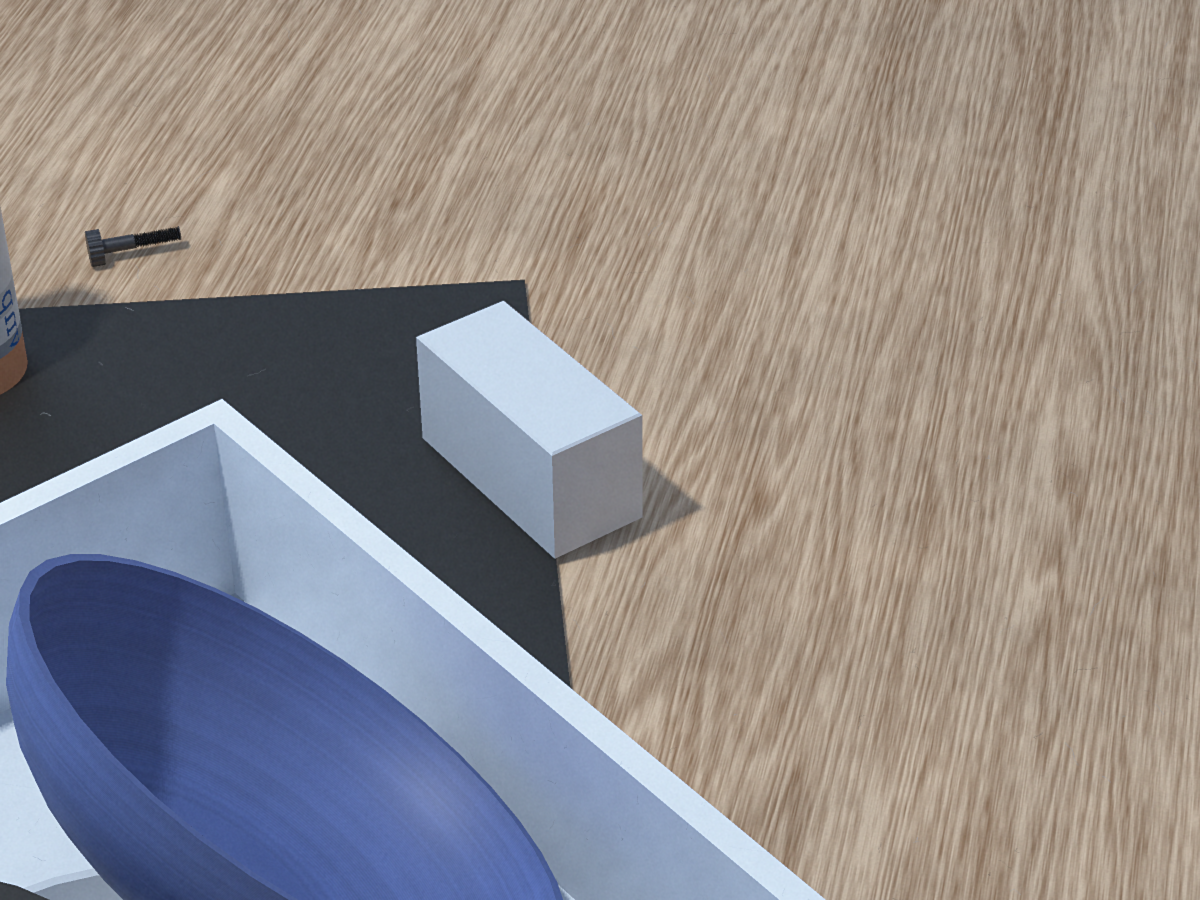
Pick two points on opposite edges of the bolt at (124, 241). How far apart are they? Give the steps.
Actual size ~ 3.7 cm
Edge pixels: (87, 249), (179, 231)
Apparent size = sqrt((179 - 87)**2 + (249 - 231)**2) = 94 px
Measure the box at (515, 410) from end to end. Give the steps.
Actual size ~ 9.8 cm
Edge pixels: (429, 332), (635, 520)
Apparent size = sqrt((635 - 429)**2 + (520 - 332)**2) = 279 px
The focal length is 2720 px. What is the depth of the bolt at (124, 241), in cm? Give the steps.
Distance = focal length * actual size / apparent size = 2720 * 3.7 / 94 = 107.1 cm
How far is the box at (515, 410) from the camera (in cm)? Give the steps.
Distance = focal length * actual size / apparent size = 2720 * 9.8 / 279 = 95.5 cm
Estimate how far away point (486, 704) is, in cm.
79.8
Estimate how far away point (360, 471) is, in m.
0.970
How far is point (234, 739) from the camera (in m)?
0.790
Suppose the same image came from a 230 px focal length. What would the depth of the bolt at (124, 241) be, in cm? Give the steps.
Distance = focal length * actual size / apparent size = 230 * 3.7 / 94 = 9.1 cm
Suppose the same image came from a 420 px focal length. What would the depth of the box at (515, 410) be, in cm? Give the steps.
Distance = focal length * actual size / apparent size = 420 * 9.8 / 279 = 14.8 cm
